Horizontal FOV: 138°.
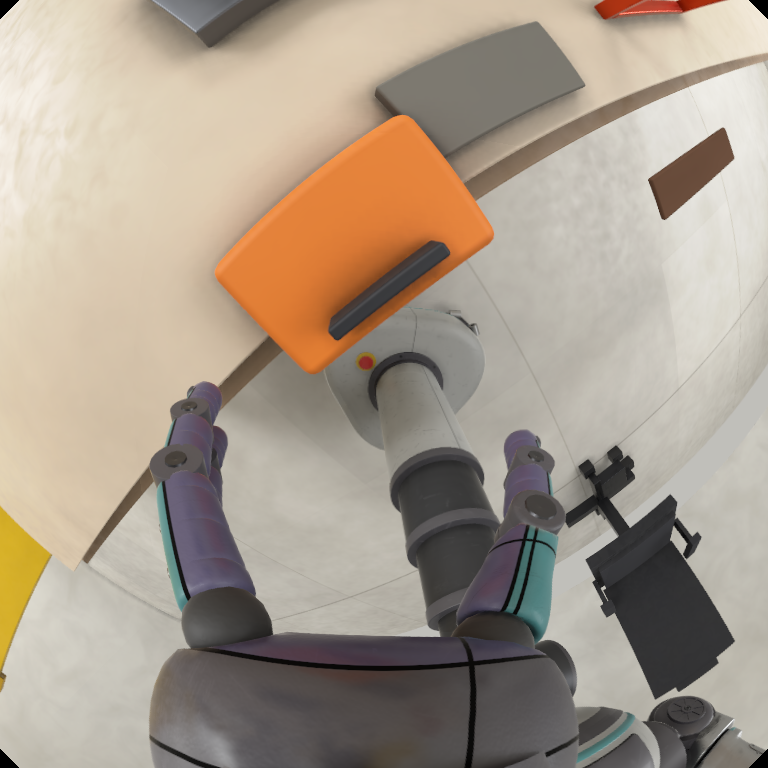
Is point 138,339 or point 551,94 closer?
point 551,94

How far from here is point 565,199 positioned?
81.2 centimetres

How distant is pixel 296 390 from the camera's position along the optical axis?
1048 millimetres

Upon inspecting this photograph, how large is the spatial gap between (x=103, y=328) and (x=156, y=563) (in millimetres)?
2296

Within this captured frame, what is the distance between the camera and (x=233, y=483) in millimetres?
1225

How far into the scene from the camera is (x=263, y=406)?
106.5 centimetres

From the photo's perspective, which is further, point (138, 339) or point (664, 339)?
point (664, 339)

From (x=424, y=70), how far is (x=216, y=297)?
0.194 meters

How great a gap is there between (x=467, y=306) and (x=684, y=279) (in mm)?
1163

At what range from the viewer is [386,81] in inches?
4.84

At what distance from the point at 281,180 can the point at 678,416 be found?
2.254 m

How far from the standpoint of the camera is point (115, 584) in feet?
5.791

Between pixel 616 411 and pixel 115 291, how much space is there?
67.93 inches

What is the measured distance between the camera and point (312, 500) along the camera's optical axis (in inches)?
51.26

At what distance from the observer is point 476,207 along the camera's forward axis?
14.9cm

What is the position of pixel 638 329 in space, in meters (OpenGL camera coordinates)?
(1.101, 0.236, -1.061)

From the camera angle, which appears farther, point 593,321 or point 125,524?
point 125,524

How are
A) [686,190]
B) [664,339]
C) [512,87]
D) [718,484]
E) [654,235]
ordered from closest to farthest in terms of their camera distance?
[512,87], [686,190], [654,235], [664,339], [718,484]

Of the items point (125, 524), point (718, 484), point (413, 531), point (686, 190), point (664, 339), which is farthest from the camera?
point (718, 484)

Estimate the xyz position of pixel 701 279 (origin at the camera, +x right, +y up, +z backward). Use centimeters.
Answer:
(158.1, 52.0, -96.3)

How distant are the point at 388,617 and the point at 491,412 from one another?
1957mm

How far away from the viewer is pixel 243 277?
0.504 ft

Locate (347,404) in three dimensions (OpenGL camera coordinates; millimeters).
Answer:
(-91, -51, -792)
